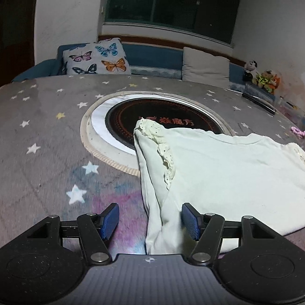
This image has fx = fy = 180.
Along the optical axis, what's the offset from the inset round cooktop located at (x=161, y=117) to pixel (x=189, y=39)?

185.8 cm

Along the optical axis, what's the offset from pixel (x=282, y=107) to pixel (x=133, y=66)?

40.7 cm

Along the optical axis, what's the offset from pixel (x=188, y=219) to pixel (x=24, y=97)?

24.5 cm

Estimate the true distance between the inset round cooktop located at (x=161, y=117) and pixel (x=206, y=185).

19.6 cm

